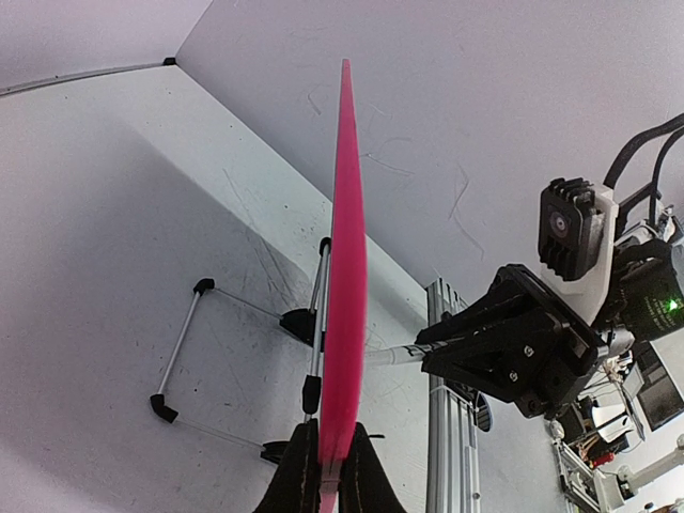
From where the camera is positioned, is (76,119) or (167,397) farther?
(76,119)

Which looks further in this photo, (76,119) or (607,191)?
(76,119)

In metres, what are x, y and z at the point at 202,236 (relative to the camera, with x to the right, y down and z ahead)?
(-0.150, -0.015, 0.403)

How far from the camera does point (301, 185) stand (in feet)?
2.145

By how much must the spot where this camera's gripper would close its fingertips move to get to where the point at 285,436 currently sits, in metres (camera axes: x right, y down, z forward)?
(-0.044, 0.123, 0.216)

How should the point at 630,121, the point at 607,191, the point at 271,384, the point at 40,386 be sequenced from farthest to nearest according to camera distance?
the point at 630,121 → the point at 271,384 → the point at 40,386 → the point at 607,191

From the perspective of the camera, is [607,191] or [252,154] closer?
[607,191]

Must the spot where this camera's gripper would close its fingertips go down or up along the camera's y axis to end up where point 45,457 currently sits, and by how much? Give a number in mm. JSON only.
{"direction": "down", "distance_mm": 85}

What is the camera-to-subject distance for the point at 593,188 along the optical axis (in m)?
0.161

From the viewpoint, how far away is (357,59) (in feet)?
1.971

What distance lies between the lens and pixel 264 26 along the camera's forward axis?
600 millimetres

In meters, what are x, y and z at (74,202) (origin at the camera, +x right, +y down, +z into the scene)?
(-0.257, -0.047, 0.297)

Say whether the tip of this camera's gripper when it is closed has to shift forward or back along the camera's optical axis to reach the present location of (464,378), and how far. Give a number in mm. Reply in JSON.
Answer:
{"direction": "forward", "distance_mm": 109}

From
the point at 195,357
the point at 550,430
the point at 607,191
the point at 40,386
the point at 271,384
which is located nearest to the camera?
the point at 607,191

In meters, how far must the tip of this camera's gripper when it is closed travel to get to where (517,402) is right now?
0.174

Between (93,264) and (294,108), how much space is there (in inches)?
19.76

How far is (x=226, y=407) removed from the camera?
28.9 cm

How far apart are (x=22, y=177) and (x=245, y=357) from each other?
0.290 metres

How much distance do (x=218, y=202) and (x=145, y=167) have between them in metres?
0.108

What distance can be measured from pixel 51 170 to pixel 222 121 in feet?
1.183

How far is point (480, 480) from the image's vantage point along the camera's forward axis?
440 mm

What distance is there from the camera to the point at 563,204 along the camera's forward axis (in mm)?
166

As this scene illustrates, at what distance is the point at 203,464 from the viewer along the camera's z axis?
0.239 meters

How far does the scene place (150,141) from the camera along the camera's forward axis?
43.4cm

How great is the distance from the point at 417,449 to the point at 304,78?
64.4 centimetres

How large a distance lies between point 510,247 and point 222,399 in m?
0.635

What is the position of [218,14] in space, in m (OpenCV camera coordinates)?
(-0.229, -0.471, 0.601)
